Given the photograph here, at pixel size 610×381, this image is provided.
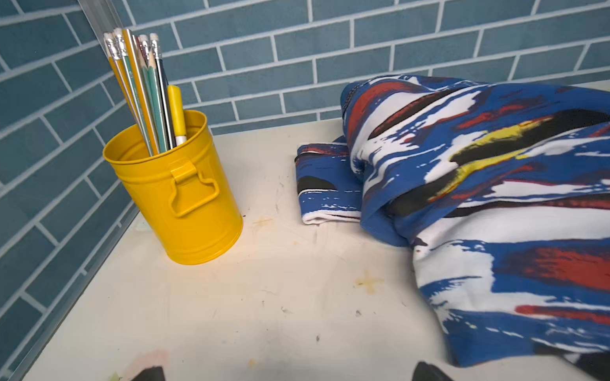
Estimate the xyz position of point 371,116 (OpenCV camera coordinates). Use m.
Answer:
(0.062, -0.065, 0.266)

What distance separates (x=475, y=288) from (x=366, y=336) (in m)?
0.08

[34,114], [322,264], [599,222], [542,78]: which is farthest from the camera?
[542,78]

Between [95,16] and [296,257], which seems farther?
[95,16]

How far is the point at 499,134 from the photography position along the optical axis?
22.1cm

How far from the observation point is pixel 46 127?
0.33 meters

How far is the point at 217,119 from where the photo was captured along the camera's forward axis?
524mm

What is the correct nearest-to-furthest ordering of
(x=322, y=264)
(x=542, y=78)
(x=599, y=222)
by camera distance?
(x=599, y=222) < (x=322, y=264) < (x=542, y=78)

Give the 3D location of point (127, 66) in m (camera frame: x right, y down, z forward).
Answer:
(-0.157, -0.101, 0.234)

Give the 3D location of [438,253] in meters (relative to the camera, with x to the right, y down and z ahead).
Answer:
(0.093, 0.043, 0.189)

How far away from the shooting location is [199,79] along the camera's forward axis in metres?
0.48

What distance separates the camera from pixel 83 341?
0.21 m

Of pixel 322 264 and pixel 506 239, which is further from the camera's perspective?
pixel 322 264

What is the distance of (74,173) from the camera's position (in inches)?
13.97

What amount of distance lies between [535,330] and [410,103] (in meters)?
0.18

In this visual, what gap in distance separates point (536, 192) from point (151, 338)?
1.005 feet

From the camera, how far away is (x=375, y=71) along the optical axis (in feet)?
1.55

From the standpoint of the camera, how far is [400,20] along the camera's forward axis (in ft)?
1.41

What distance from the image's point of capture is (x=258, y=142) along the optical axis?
1.451 feet

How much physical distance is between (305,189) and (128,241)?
217 mm

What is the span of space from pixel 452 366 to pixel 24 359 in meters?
0.42

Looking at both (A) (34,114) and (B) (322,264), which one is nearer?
(B) (322,264)

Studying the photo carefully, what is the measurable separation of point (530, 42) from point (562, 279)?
0.41m
